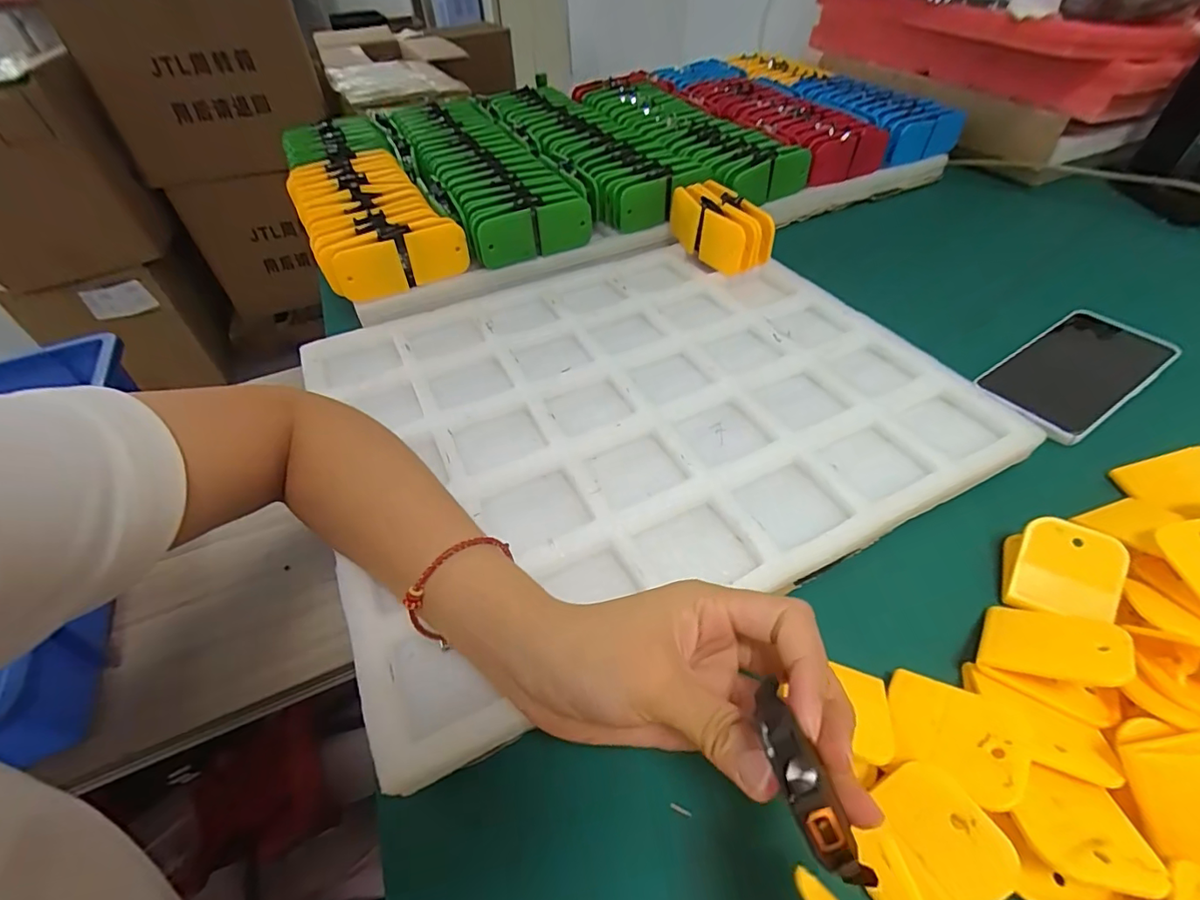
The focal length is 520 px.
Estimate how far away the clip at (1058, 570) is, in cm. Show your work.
Opposite edges: (1004, 556), (1127, 576)
Real size: about 6.8 cm
Size in pixels = sqrt((1127 - 1004)^2 + (576 - 556)^2) = 125 px
Distance from the camera = focal length * real size / size in pixels = 520 * 6.8 / 125 = 28.3 cm
